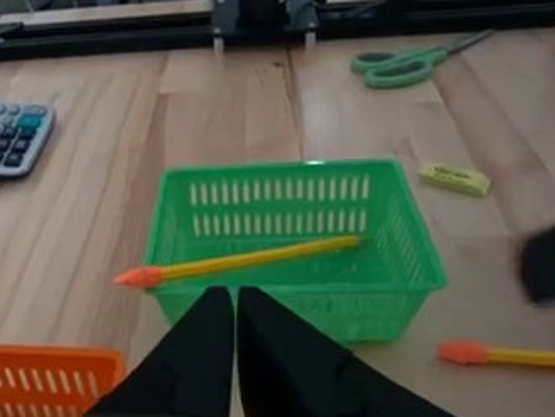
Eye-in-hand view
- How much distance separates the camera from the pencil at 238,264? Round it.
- 0.32 m
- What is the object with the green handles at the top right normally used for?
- It is normally used for cutting things such as paper.
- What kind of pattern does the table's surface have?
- Wood grain.
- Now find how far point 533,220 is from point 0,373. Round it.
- 0.35 m
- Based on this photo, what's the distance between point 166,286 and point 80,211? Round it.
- 0.17 m
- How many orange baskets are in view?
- Just one.
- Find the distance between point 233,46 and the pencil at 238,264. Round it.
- 0.41 m
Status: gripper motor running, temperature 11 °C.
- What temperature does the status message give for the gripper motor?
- The gripper motor's temperature is given as 11 °C.
